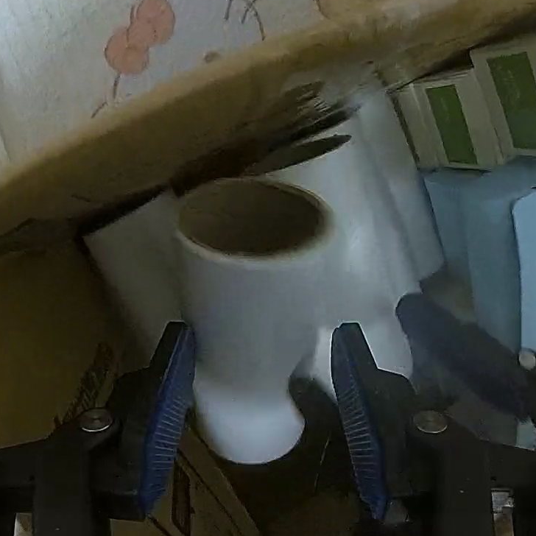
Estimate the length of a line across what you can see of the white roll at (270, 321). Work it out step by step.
True size ≈ 3.6 cm
Opposite edges: (188, 321), (319, 321)
Size in the image = 319 - 188 = 131 px
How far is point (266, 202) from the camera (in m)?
0.137
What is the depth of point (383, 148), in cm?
21.9
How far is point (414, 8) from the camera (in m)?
0.084
